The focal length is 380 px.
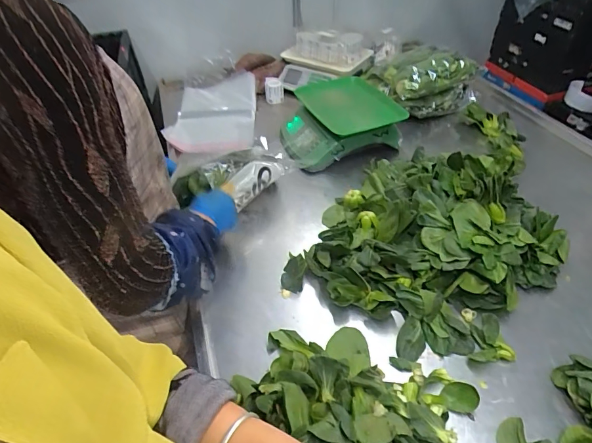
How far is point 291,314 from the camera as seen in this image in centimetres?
69.7

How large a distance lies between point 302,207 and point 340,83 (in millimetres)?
420

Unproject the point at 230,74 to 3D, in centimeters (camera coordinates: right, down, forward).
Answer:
(-22.2, -50.0, 130.1)

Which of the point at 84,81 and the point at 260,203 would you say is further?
the point at 260,203

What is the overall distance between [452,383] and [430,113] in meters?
0.816

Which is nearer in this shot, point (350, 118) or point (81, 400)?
point (81, 400)

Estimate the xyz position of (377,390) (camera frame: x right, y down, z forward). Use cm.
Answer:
(11.5, 23.8, 54.1)

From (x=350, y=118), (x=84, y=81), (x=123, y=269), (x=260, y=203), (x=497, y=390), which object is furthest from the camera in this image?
(x=350, y=118)

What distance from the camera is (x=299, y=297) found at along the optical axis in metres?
0.728

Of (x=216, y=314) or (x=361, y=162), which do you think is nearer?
(x=216, y=314)

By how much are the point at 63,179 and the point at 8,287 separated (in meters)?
0.206

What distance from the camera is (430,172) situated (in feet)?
2.413

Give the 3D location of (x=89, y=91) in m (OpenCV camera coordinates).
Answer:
(-0.199, -0.126, 0.370)

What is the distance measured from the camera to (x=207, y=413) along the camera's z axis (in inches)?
13.15

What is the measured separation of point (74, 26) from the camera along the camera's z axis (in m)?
0.364

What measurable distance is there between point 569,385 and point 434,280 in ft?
0.798

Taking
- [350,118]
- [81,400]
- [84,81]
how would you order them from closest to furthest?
[81,400] < [84,81] < [350,118]

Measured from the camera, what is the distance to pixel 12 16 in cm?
32.4

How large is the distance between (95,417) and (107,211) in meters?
0.239

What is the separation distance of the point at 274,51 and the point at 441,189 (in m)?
0.961

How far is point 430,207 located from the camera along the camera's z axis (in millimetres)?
725

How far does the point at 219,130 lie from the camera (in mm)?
1156

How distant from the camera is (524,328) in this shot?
0.666 metres
